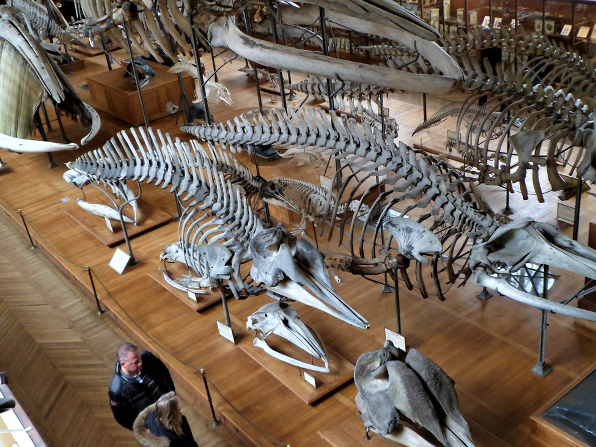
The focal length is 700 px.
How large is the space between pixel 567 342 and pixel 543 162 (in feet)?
5.61

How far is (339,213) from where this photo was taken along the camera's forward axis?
774 centimetres

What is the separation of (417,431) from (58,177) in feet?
24.8

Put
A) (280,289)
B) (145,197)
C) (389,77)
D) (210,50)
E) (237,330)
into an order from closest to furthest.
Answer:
(389,77) < (280,289) < (237,330) < (210,50) < (145,197)

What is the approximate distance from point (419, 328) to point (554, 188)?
6.10 feet

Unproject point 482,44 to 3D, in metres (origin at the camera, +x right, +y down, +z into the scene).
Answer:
(2.13, -2.06, 8.11)

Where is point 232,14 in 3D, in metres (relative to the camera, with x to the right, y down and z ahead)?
(-0.58, -1.87, 6.28)

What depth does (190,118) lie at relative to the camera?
11.3 meters

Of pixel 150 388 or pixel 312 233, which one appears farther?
pixel 312 233

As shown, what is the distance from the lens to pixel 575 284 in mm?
6378

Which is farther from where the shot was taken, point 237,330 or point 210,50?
point 210,50

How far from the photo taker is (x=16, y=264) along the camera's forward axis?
8325mm

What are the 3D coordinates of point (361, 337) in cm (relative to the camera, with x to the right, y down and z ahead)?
(55, 98, 604)

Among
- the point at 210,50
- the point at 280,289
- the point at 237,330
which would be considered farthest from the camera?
the point at 210,50

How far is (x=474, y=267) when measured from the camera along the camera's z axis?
479 centimetres

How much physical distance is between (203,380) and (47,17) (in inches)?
375

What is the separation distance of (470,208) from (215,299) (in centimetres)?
267

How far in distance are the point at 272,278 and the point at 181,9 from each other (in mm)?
3231

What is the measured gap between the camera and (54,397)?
19.9 feet

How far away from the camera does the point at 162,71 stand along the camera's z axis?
13.8m

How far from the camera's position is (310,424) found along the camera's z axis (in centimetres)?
521

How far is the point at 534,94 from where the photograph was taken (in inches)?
260

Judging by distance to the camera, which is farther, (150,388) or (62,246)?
(62,246)
